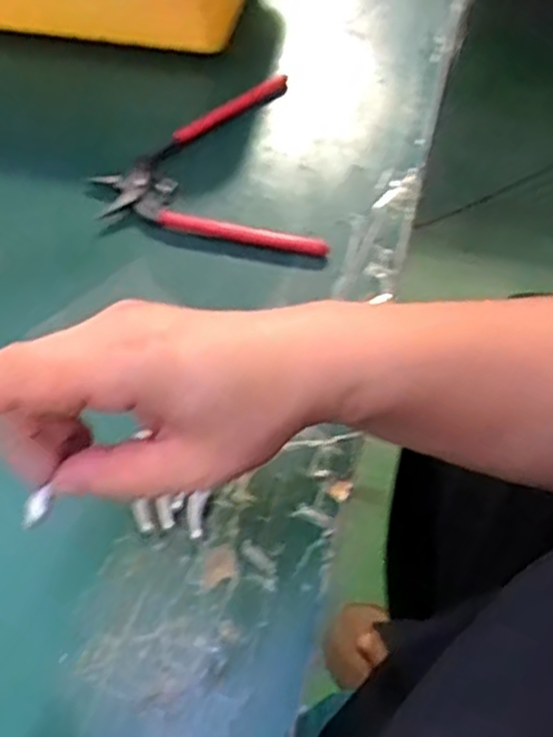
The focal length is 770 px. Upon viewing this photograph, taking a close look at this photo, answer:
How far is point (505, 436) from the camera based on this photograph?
1.058 feet

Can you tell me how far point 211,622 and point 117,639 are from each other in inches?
1.59

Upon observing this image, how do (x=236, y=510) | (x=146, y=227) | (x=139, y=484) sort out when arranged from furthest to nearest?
1. (x=146, y=227)
2. (x=236, y=510)
3. (x=139, y=484)

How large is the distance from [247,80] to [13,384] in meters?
0.386

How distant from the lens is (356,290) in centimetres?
43.3

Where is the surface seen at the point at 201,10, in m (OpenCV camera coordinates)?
(-0.048, -0.228, 0.489)

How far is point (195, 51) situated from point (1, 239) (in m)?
0.198

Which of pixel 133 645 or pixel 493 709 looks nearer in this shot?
pixel 493 709

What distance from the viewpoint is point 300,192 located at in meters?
0.472

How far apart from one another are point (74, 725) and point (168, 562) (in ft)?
0.245

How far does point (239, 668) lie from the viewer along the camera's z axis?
0.319 metres

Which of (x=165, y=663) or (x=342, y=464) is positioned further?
(x=342, y=464)

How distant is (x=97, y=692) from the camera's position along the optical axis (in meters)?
0.314

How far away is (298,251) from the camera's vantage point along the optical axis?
44.1 centimetres

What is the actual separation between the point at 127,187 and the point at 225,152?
7.3 cm

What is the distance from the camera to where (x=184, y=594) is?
0.335 metres

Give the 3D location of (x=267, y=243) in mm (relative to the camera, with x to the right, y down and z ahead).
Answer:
(-6, -72, 443)

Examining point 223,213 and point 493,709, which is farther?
point 223,213

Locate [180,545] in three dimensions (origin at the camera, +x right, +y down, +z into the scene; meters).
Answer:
(-0.044, 0.080, 0.346)

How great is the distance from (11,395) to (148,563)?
140 millimetres

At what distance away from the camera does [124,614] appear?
0.331 m

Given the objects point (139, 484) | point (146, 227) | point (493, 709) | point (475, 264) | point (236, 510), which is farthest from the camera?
point (475, 264)

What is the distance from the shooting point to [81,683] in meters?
0.315
